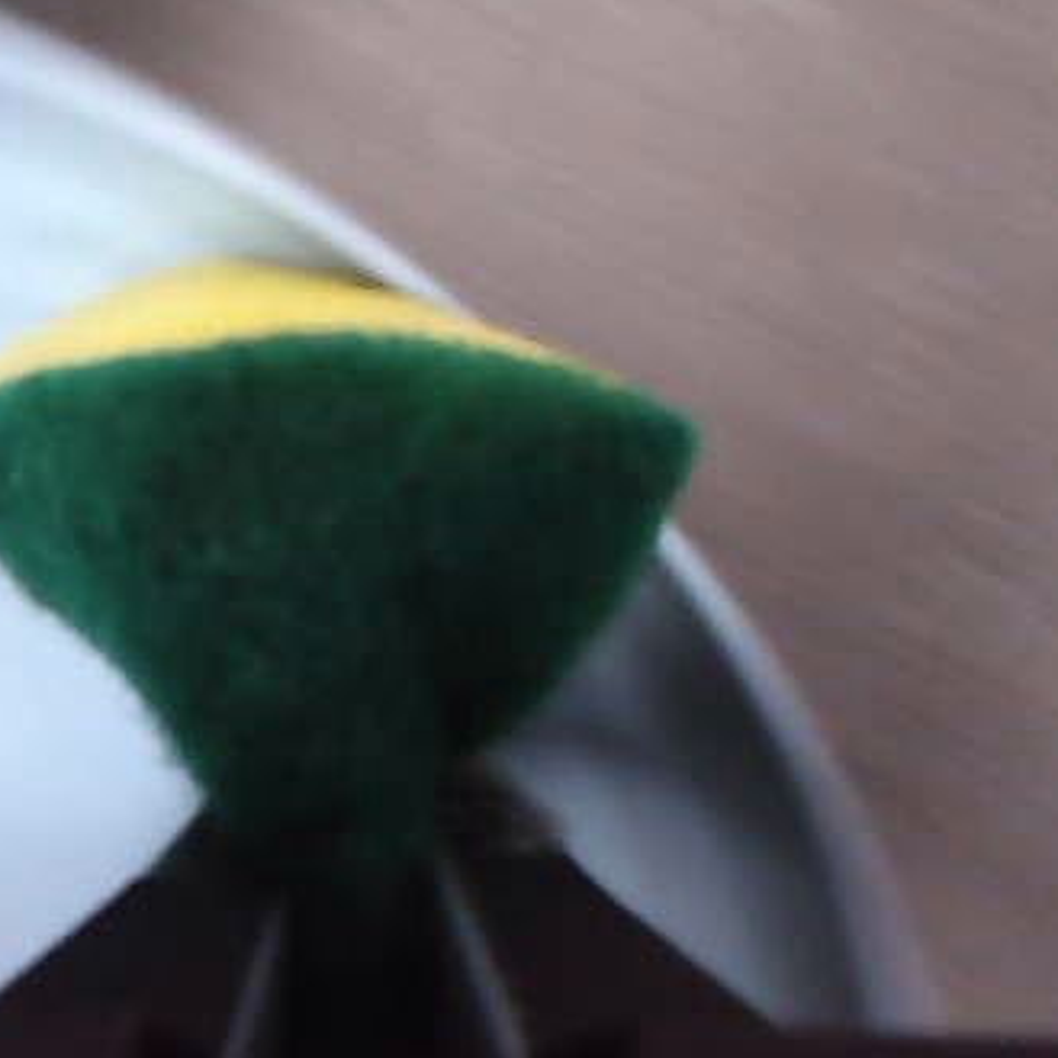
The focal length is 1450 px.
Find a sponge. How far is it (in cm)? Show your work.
Location: (336, 512)
Edges: (125, 676), (520, 341)
Size in the image = √((520 − 125)² + (676 − 341)²) = 518 px
Physical size ≈ 3.8 cm
Distance = focal length × physical size / size in the image = 1450 × 3.8 / 518 = 10.6 cm
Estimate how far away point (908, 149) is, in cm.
31.8
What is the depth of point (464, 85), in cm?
31.5
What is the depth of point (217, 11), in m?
0.32
